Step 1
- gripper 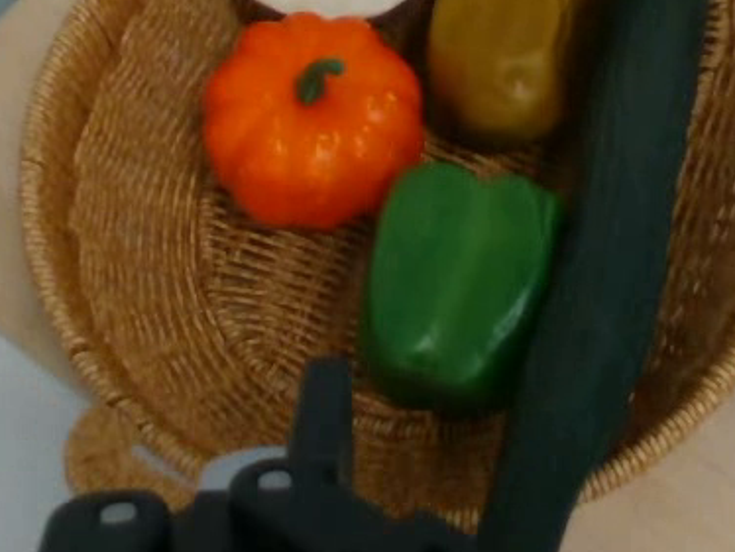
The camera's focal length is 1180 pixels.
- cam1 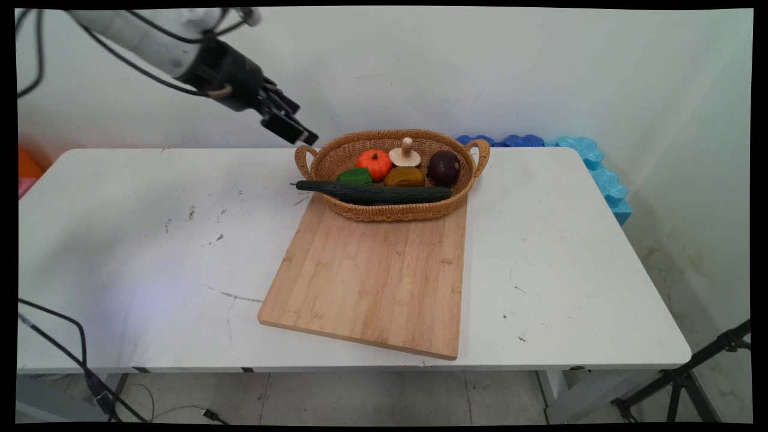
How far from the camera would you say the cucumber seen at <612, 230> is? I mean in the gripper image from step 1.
38.1 centimeters
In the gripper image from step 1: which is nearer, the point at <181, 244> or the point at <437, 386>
the point at <437, 386>
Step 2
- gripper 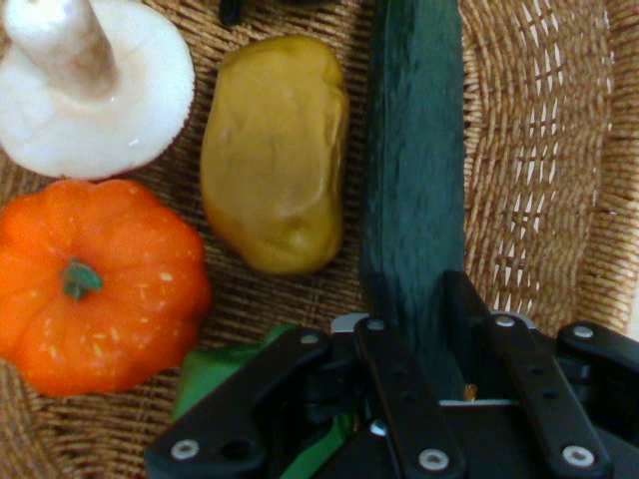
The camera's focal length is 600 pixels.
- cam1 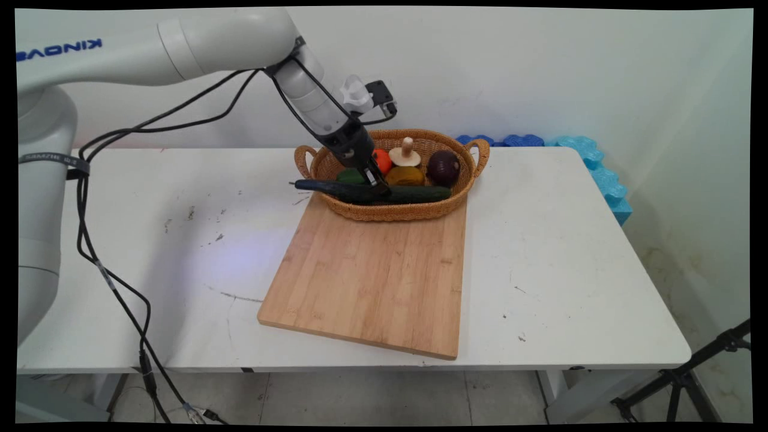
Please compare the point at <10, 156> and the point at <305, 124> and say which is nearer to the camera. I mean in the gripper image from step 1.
the point at <305, 124>
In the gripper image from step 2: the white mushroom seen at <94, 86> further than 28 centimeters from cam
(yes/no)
no
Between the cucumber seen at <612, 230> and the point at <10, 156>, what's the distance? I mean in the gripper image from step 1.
25.4 centimeters
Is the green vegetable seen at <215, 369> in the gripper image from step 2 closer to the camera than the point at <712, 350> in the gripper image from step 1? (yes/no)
yes
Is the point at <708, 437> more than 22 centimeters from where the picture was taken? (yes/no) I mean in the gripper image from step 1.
yes
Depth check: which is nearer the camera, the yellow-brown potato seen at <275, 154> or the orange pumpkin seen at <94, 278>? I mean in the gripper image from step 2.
the orange pumpkin
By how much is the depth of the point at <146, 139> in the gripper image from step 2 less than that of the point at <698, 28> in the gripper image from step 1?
20.9 centimeters
